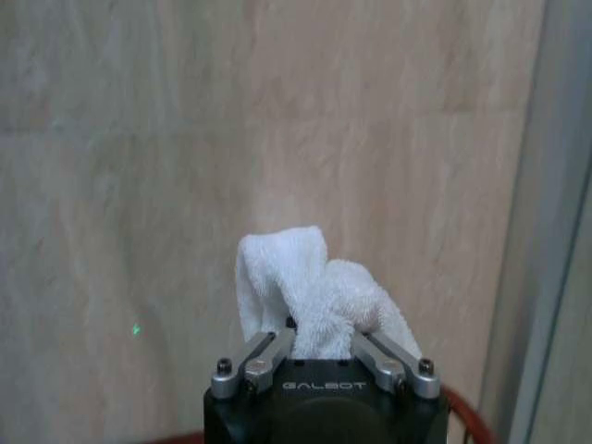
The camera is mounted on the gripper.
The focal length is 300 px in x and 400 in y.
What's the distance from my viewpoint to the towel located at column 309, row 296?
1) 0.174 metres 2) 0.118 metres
1
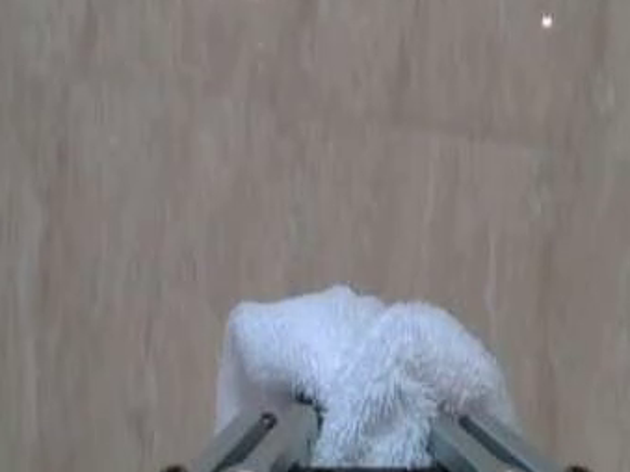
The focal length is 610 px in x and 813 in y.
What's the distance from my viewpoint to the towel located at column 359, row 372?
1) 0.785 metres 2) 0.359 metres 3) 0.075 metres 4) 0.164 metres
4
